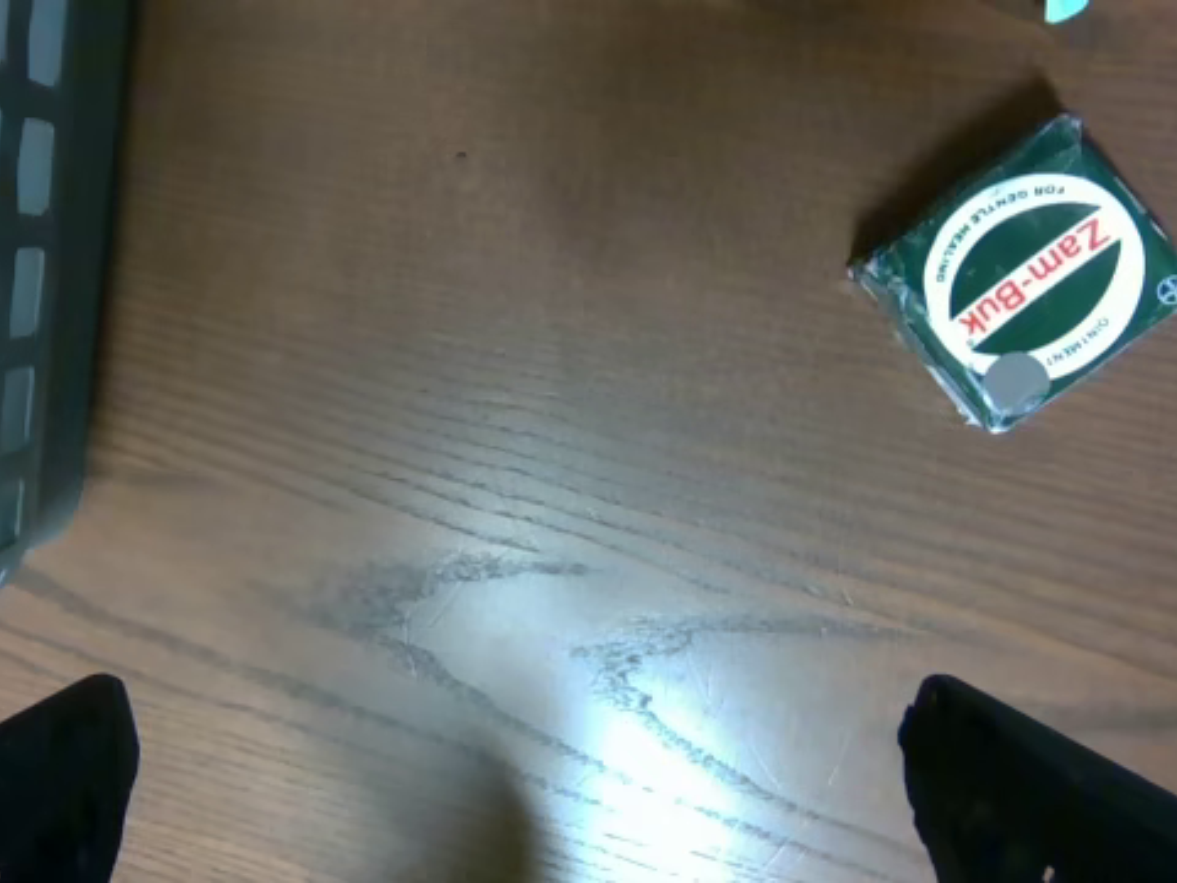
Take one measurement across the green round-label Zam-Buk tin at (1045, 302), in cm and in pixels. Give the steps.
True span ≈ 6.1 cm
Opposite edges: (963, 189), (1094, 369)
Apparent span = √((1094 - 963)² + (369 - 189)²) = 223 px
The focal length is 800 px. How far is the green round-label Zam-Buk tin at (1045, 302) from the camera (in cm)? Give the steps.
Distance from the camera = focal length · true span / apparent span = 800 · 6.1 / 223 = 21.9 cm
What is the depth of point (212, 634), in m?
0.30
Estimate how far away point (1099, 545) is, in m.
0.25
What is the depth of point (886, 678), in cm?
26.4
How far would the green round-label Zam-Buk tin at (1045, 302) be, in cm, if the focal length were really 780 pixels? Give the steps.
Distance from the camera = focal length · true span / apparent span = 780 · 6.1 / 223 = 21.3 cm
